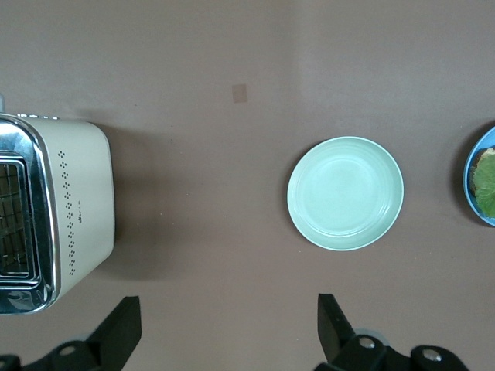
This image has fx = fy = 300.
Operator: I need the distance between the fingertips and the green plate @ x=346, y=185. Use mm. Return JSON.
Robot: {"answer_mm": 404}
